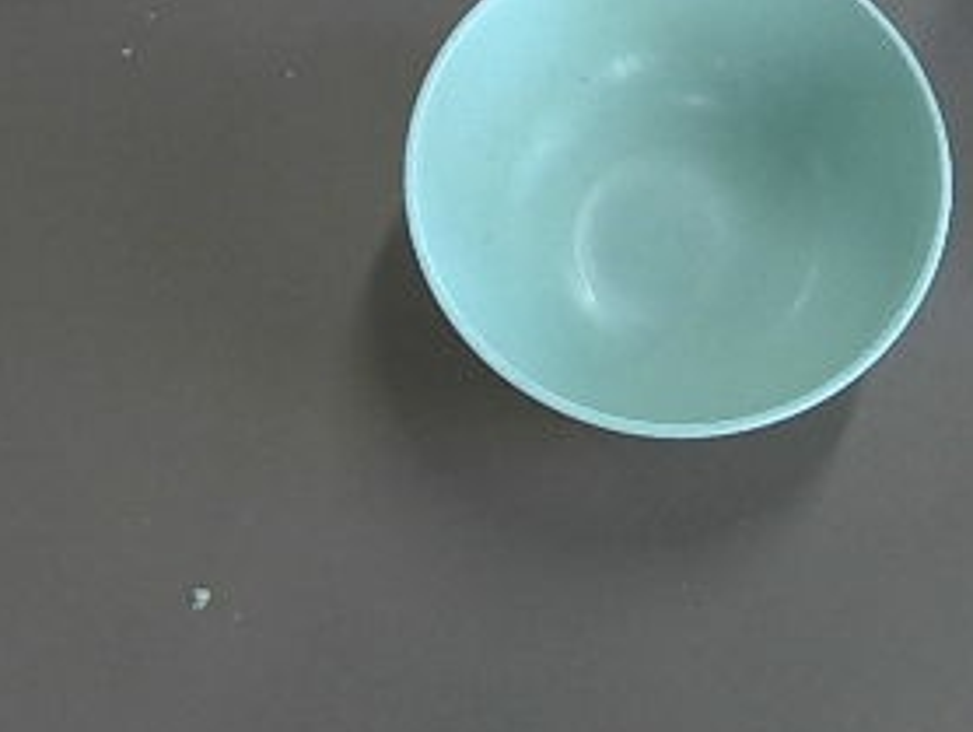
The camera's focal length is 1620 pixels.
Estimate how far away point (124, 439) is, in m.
0.43
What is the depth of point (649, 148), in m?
0.44
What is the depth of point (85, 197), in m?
0.45
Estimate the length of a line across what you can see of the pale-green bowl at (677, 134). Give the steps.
Actual span ≈ 13.3 cm
Edge pixels: (407, 182), (950, 182)
Span in the image = 950 - 407 = 543 px
